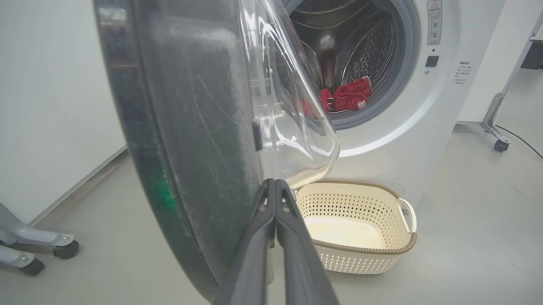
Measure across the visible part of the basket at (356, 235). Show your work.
Real span ≈ 21.9 cm
Edges: (356, 182), (356, 273)
Span in pixels = 273 − 182 = 91 px
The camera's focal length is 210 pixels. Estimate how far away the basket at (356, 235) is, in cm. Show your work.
Distance from the camera = focal length × real span ÷ span in pixels = 210 × 21.9 ÷ 91 = 50.5 cm
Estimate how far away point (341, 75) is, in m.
0.703
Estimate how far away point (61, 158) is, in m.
0.700
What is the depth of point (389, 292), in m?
0.444
